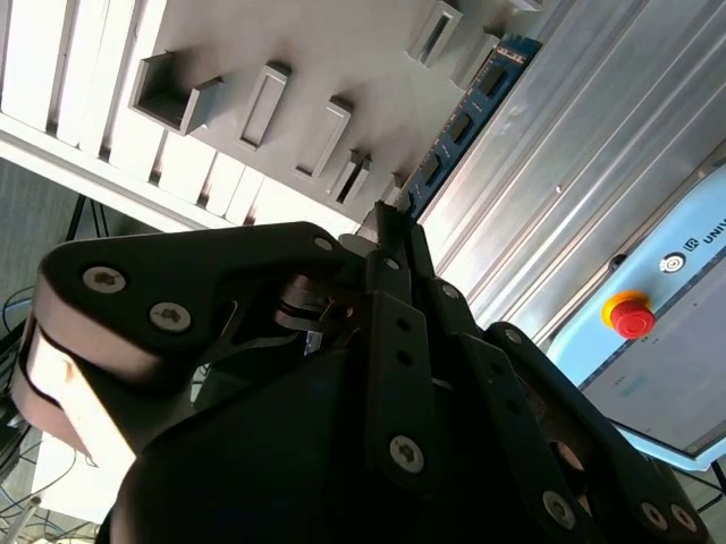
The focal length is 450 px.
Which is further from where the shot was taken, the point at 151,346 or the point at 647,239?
the point at 647,239

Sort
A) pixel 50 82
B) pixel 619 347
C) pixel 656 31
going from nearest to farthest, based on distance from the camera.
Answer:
pixel 656 31 → pixel 50 82 → pixel 619 347

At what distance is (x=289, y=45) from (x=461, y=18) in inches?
4.35

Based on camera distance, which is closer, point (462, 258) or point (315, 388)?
point (315, 388)

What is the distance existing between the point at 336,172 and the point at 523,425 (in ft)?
0.91

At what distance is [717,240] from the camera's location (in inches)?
12.62

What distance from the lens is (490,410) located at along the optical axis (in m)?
0.08

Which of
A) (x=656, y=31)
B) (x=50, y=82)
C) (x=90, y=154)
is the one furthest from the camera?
(x=90, y=154)

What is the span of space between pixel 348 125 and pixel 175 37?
12.6 centimetres

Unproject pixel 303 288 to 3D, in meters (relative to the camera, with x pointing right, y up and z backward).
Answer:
(-0.014, -0.005, -0.112)

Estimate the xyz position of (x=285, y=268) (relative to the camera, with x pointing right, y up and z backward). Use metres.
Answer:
(-0.018, 0.000, -0.105)

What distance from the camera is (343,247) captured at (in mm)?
126

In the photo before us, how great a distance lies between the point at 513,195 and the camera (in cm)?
34.5

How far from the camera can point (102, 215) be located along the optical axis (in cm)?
118.8

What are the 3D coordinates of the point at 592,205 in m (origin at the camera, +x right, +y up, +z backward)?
(0.179, 0.049, -0.346)

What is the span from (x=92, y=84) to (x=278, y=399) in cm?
33.7

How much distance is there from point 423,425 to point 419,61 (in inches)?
10.80

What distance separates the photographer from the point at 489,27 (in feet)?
0.93

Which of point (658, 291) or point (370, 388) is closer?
point (370, 388)

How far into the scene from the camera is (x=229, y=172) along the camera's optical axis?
1.138 feet

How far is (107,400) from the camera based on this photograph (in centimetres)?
7.0

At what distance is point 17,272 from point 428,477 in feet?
5.82

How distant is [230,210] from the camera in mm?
363
